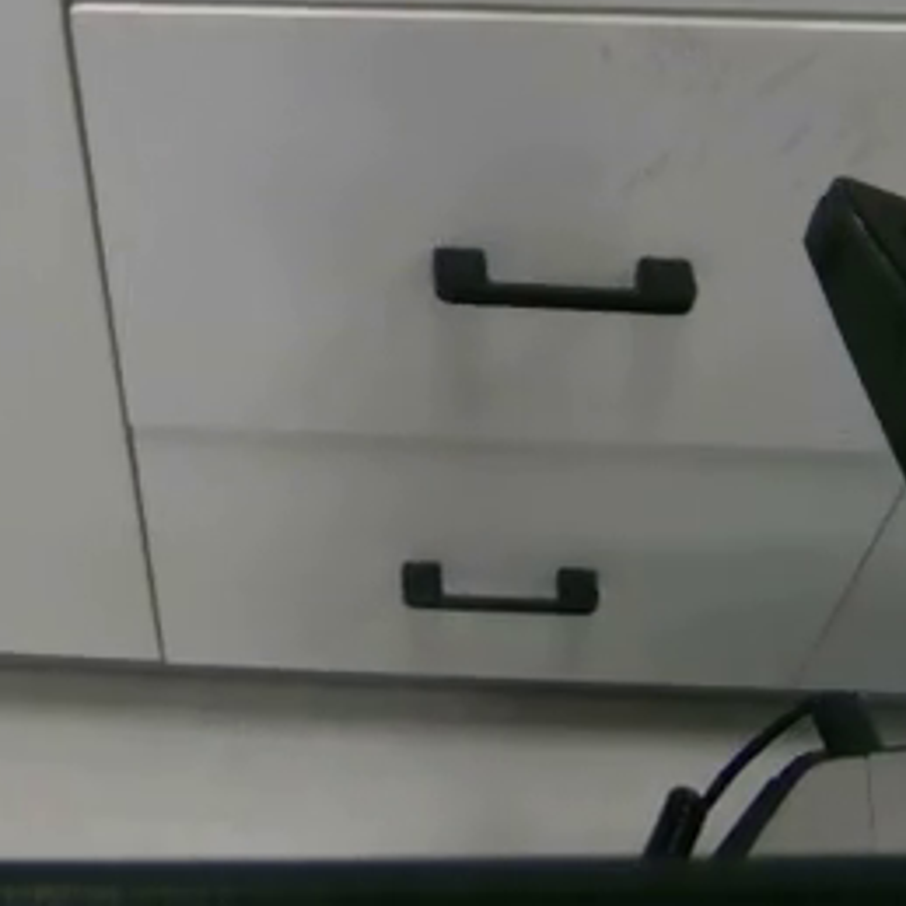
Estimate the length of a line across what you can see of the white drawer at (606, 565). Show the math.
True span ≈ 34.8 cm
Edges: (156, 553), (851, 572)
Span in the image = √((851 − 156)² + (572 − 553)²) = 695 px
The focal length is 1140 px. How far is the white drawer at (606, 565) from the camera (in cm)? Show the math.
Depth = focal length × true span / span in the image = 1140 × 34.8 / 695 = 57.1 cm
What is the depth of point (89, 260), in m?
0.457
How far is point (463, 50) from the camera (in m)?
0.392
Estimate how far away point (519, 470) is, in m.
0.526
